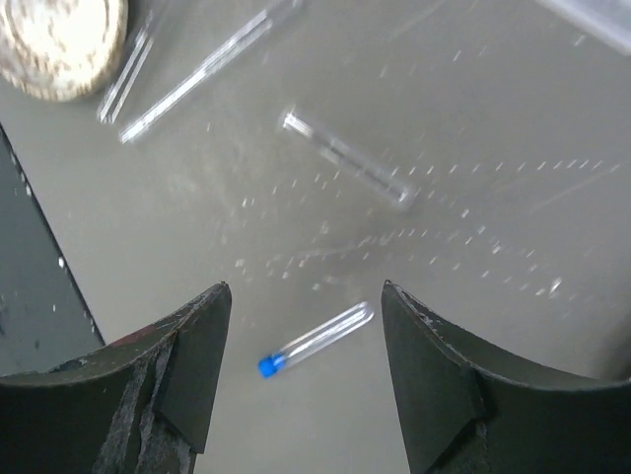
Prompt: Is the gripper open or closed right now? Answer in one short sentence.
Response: The gripper is open.

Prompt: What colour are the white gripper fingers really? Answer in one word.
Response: Black

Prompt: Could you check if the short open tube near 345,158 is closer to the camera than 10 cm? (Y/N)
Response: N

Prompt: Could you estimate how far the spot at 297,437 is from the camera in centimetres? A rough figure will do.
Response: About 28 cm

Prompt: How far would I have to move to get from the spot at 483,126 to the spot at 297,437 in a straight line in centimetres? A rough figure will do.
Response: About 25 cm

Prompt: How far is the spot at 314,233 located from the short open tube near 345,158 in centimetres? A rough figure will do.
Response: About 5 cm

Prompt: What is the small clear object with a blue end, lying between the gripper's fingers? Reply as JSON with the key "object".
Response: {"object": "tube"}

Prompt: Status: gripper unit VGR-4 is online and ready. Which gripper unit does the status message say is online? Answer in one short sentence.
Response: The gripper unit online is VGR-4.

